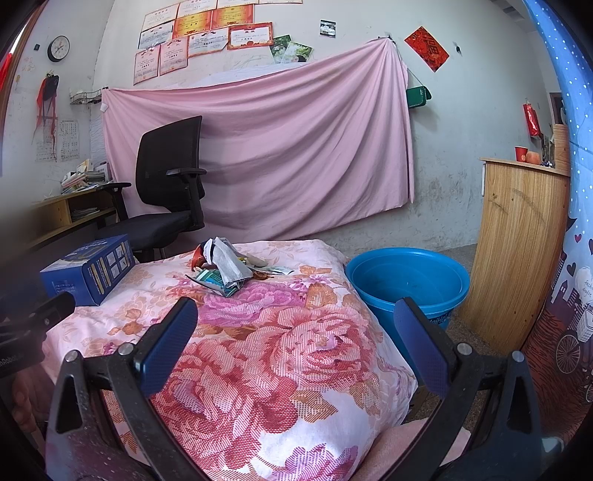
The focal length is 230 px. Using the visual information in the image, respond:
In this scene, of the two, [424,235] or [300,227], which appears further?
[424,235]

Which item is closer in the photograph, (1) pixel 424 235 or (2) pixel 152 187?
(2) pixel 152 187

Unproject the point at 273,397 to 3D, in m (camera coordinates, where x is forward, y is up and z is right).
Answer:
(0.135, -0.119, -0.014)

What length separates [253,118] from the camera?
3.649 ft

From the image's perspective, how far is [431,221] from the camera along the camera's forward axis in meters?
1.44

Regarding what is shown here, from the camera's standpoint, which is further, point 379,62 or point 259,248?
point 379,62

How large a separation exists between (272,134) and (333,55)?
65.7 cm

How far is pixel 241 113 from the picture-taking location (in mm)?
1089

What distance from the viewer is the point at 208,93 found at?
1.03 metres

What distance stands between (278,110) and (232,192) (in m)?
0.52

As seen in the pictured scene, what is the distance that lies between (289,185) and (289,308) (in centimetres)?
103.3

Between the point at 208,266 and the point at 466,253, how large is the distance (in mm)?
1853

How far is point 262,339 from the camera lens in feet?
0.68

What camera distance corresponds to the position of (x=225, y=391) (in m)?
0.14

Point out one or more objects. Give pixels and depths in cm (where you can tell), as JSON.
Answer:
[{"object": "blue basin", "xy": [408, 283], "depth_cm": 53.5}, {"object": "wooden cabinet", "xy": [519, 241]}]

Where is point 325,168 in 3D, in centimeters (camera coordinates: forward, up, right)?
(123.0, 37.7, 18.8)

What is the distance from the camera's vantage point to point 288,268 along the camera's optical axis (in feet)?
1.33

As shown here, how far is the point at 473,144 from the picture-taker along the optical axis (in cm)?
128.2
